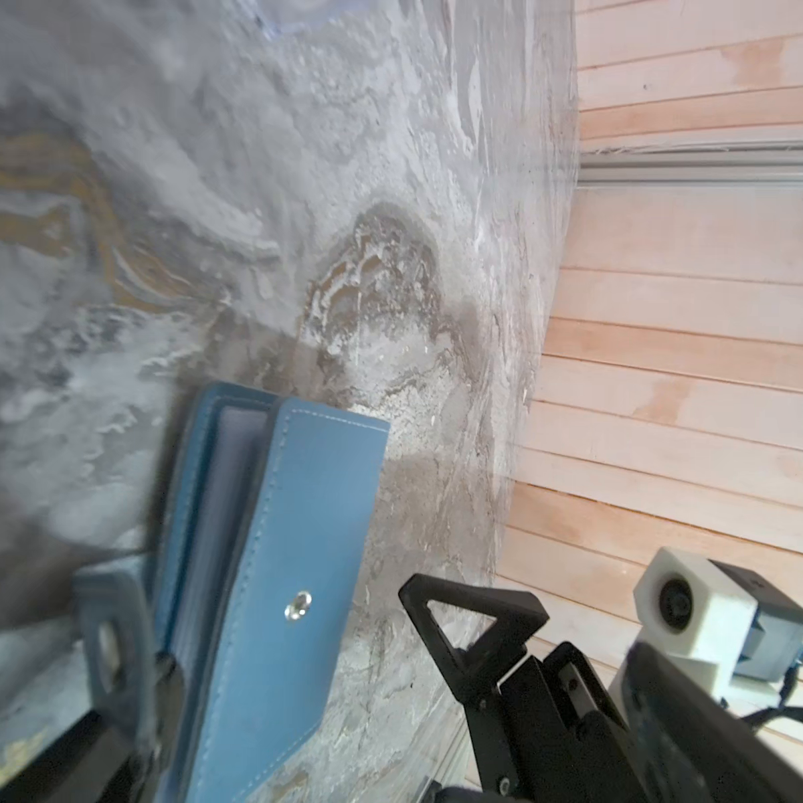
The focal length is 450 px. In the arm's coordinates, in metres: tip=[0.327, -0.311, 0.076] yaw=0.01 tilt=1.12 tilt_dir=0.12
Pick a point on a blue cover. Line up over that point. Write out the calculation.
Blue cover: at (298, 475)
Spot straight below the gripper: (253, 612)
Gap right in the picture ≈ 0.020 m
Gap up in the picture ≈ 0.026 m
Picture right, in the arm's axes = (cos(yaw), sin(yaw)) = (cos(0.01), sin(0.01)) = (1.000, 0.010)
Picture up, in the arm's axes = (-sin(yaw), cos(yaw)) = (-0.010, 1.000)
Move = gap right · picture right + gap up · picture up = 0.020 · (1.000, 0.010) + 0.026 · (-0.010, 1.000) = (0.020, 0.026) m
Goal = tip + move = (0.327, -0.311) + (0.020, 0.026) = (0.347, -0.285) m
Length of the move = √(0.020² + 0.026²) = 0.033 m
Lined up before the move (within 0.02 m)? 0.033 ≥ 0.02, so no
